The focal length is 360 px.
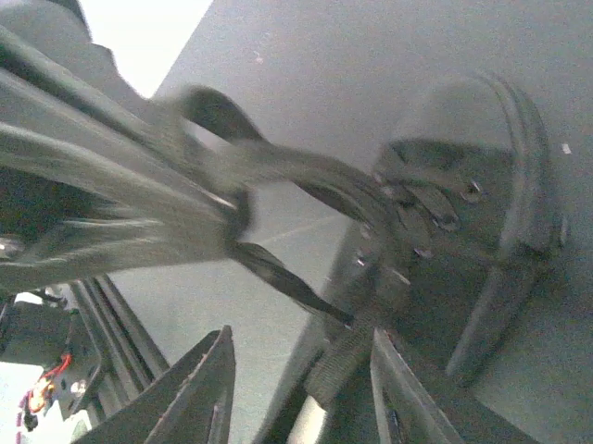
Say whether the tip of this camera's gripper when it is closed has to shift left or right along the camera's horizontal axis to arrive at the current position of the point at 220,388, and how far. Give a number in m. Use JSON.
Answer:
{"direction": "left", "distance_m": 0.019}

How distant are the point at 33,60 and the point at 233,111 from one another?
1.80 inches

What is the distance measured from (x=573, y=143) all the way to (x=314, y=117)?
18.9 centimetres

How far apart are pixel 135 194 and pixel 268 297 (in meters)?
0.20

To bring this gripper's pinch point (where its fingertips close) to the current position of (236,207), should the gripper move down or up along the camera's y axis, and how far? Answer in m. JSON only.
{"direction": "up", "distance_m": 0.036}

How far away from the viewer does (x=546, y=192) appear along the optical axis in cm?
15.8

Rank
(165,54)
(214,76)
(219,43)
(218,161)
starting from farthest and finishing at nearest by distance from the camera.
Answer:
(165,54) → (219,43) → (214,76) → (218,161)

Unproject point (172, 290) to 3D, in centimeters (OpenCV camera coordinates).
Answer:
(-11.2, 6.4, 33.9)

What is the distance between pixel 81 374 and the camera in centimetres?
35.5

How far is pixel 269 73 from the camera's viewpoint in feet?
1.29

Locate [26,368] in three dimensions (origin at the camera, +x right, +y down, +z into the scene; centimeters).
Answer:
(-34.0, 18.6, 45.7)

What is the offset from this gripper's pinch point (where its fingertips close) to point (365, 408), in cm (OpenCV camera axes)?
(2.6, 4.0, 4.7)

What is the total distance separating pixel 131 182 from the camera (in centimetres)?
7.0

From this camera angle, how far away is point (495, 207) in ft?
0.51

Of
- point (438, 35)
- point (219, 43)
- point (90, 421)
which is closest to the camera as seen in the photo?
point (438, 35)

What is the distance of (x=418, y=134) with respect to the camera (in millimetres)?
182

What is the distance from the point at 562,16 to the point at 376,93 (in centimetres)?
11.7

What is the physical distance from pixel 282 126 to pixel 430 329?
241 mm

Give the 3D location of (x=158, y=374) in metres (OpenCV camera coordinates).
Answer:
(-0.112, 0.127, 0.302)

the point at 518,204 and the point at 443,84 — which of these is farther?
the point at 443,84

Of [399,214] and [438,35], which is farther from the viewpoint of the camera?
[438,35]

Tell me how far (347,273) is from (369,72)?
19.4 centimetres

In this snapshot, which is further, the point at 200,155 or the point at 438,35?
the point at 438,35

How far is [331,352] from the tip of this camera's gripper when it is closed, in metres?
0.04

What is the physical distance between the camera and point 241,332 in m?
0.26

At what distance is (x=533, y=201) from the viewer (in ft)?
0.50

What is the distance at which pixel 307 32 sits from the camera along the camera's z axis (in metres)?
0.38
